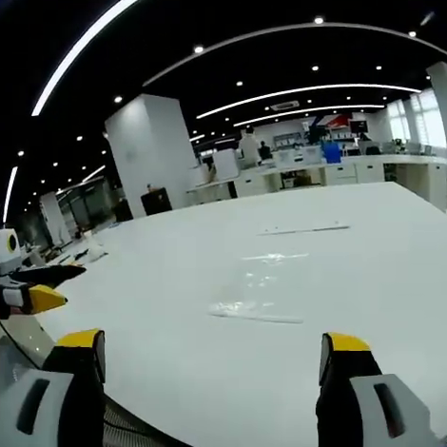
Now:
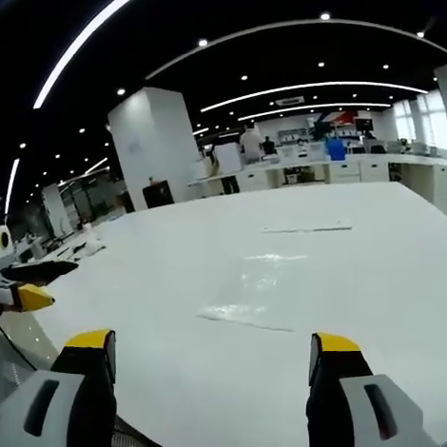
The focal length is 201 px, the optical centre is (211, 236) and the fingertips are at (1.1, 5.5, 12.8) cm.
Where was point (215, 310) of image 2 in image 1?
[221, 307]
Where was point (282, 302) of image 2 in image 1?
[286, 298]
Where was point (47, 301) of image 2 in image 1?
[59, 301]
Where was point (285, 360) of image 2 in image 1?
[293, 353]
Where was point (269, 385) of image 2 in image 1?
[279, 377]
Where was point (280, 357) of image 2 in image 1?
[287, 349]
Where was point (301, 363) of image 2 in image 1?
[309, 359]
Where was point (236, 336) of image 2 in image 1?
[243, 330]
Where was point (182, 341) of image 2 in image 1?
[189, 338]
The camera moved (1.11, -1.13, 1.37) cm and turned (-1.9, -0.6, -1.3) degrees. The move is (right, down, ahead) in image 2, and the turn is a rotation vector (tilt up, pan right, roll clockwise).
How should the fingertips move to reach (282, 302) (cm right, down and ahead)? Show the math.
Match in image 1: (286, 298)
Lens distortion: small
With the camera's turn undone = (286, 298) rotated by (1.9, 0.6, 1.3) degrees = (286, 293)
Disparity in y = 293 - 302 = -9 px, too small to triangulate
Depth by eye ≈ 31.7 cm
Right of the camera ≈ 12.3 cm
Down from the camera ≈ 11.5 cm
From the fingertips = (right, down, depth) - fingertips = (12.3, 11.5, 31.7) - (1.1, 5.5, 12.8) = (11.2, 6.0, 18.9) cm
Between the fingers? no
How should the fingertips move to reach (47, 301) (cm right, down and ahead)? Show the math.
Match in image 1: (59, 301)
Lens distortion: too large to triangulate
Depth by eye ≈ 15.0 cm
Right of the camera ≈ -17.3 cm
Down from the camera ≈ 6.9 cm
From the fingertips = (right, down, depth) - fingertips = (-17.3, 6.9, 15.0) - (1.1, 5.5, 12.8) = (-18.4, 1.4, 2.2) cm
Between the fingers? no
